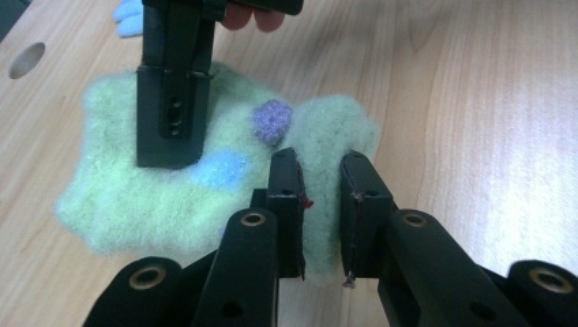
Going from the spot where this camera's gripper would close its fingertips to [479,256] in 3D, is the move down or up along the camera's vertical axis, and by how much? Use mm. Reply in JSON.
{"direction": "down", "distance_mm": 30}

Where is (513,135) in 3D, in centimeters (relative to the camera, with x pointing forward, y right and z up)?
(13.1, 10.0, 1.3)

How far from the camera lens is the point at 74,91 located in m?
0.26

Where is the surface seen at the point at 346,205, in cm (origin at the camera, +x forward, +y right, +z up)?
(8.0, 1.6, -1.1)

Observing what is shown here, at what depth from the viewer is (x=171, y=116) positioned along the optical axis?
0.375 ft

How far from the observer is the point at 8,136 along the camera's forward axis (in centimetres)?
26.7

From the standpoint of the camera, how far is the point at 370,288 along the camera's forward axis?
0.408ft

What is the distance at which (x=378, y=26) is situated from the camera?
18.0 cm

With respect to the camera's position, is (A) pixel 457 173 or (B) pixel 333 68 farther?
(B) pixel 333 68

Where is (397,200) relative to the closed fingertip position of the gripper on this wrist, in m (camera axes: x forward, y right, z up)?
(0.022, 0.040, -0.010)

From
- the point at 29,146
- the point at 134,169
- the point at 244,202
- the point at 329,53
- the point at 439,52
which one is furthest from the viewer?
the point at 29,146

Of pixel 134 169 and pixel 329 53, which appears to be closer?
pixel 134 169

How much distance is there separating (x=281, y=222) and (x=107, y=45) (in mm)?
294

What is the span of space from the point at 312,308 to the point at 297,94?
0.12m

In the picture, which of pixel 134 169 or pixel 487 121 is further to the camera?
pixel 487 121

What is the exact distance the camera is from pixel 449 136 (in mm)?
140

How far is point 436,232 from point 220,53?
199 mm

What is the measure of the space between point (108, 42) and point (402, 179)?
289 millimetres

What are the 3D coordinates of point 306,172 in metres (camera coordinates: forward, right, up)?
(0.093, 0.005, -0.003)

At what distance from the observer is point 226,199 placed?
0.316 feet

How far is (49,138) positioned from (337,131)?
26.1 centimetres

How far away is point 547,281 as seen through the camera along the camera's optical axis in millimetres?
53

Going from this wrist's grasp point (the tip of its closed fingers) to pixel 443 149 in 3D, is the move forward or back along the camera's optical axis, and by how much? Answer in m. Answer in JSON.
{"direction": "forward", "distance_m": 0.025}

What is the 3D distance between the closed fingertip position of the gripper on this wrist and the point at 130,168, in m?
0.07

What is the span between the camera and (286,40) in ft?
0.66

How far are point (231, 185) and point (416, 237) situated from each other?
0.06 metres

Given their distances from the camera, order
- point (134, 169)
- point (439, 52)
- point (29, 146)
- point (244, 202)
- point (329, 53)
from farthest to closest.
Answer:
1. point (29, 146)
2. point (329, 53)
3. point (439, 52)
4. point (134, 169)
5. point (244, 202)
